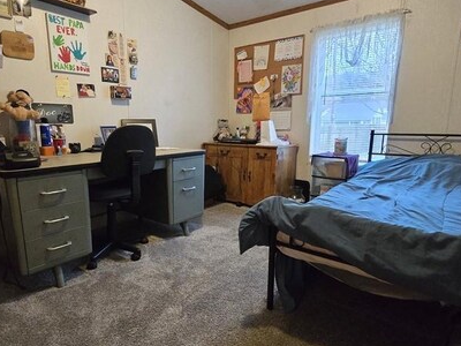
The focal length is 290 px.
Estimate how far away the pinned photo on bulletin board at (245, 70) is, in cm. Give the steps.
Opposite edges: (244, 60), (244, 83)
True size ≈ 30.8 cm
Size in pixels = 83 - 60 = 23 px
Distance = focal length × true size / size in pixels = 290 × 30.8 / 23 = 388.3 cm
